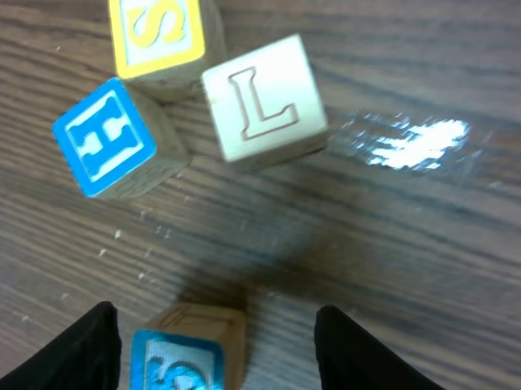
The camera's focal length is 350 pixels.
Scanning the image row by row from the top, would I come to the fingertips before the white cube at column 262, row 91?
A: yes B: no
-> B
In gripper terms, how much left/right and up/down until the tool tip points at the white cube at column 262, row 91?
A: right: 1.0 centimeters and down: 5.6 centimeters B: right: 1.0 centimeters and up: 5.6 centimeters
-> B
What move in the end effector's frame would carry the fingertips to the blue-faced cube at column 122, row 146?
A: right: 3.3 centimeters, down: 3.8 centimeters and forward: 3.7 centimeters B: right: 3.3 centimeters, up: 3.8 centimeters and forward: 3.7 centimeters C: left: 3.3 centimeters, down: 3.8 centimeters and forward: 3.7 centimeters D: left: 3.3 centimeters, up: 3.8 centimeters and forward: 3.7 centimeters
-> D
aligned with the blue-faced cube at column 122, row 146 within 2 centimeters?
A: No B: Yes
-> A
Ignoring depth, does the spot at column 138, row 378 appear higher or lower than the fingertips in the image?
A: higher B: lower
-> B
